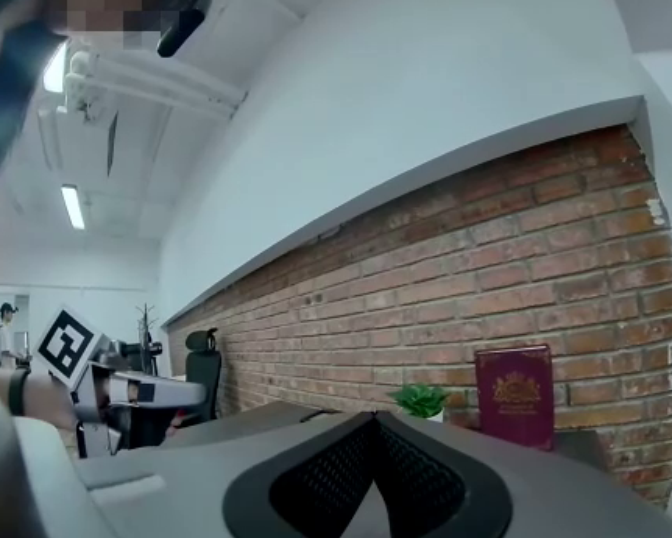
Input: Quick one: depth of the surface at [501, 237]? Tell me briefly.
Output: Roughly 46.9 centimetres.
Input: How far is the surface at [270, 220] away from the surface at [523, 435]? Tell me briefly.
Output: Around 104.7 centimetres.
Input: How far does the surface at [298, 317] lie from the point of view of this shot? Tell me briefly.
Output: Around 98.4 centimetres.
Input: What's the depth of the surface at [345, 322] in this frame? Tell me briefly.
Output: It's 79.2 centimetres away.
Input: How far from the camera would you say the surface at [507, 212] is? Tell me briefly.
Output: About 46.4 centimetres from the camera.
